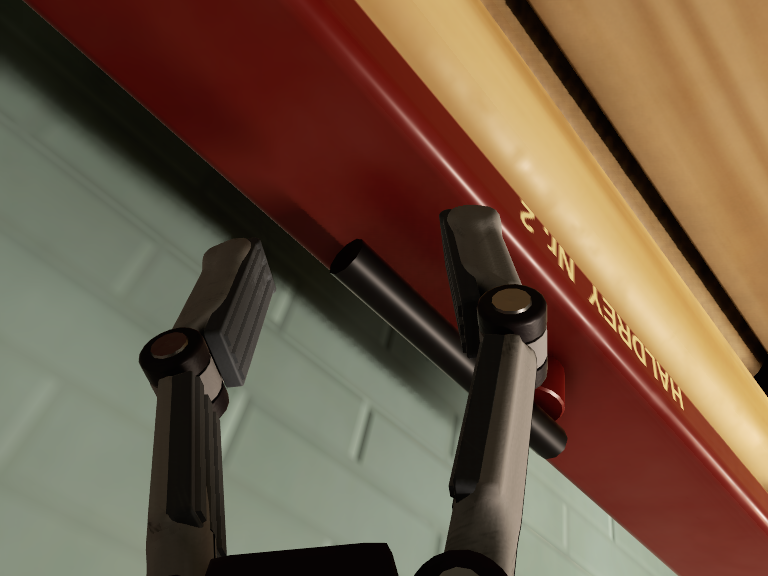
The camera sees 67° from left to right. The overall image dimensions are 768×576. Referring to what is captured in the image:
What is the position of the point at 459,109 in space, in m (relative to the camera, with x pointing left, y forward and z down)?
(-0.035, 0.271, -0.083)

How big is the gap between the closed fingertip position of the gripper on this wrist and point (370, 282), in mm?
69

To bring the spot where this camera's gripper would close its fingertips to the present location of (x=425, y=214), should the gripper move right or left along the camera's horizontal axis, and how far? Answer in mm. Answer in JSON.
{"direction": "right", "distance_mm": 22}

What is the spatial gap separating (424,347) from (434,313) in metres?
0.01

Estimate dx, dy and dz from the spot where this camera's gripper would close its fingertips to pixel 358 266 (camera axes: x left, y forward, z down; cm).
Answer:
(0.1, 6.5, -0.6)

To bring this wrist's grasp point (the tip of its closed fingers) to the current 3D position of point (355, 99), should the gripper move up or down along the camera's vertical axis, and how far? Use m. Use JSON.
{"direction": "up", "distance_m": 0.059}

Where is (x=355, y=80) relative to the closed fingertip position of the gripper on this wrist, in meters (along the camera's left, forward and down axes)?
(0.002, 0.053, -0.064)

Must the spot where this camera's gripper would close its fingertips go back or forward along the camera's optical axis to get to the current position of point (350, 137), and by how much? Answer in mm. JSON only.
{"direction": "forward", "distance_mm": 67}

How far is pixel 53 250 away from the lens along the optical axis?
39.3 centimetres

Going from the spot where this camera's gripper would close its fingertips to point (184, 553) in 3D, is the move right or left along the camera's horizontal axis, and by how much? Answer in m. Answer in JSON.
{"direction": "left", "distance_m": 0.019}

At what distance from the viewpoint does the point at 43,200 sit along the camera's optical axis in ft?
1.31

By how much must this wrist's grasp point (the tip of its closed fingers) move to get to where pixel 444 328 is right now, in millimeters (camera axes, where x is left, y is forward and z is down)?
(-29, 85, 16)

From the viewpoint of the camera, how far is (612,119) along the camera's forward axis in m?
0.36

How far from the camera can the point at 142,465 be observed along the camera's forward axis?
0.38 metres

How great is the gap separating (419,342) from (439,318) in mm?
11

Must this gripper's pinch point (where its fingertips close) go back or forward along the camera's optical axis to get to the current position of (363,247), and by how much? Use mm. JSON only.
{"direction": "forward", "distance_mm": 67}

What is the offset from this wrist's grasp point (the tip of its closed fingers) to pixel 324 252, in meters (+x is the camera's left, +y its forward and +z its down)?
(0.017, 0.109, -0.014)

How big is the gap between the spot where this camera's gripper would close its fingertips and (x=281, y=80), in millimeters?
91

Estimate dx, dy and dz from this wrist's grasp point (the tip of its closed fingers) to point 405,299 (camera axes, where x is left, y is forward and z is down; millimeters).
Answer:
(-15, 75, 5)

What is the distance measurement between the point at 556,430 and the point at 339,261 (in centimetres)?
12.2
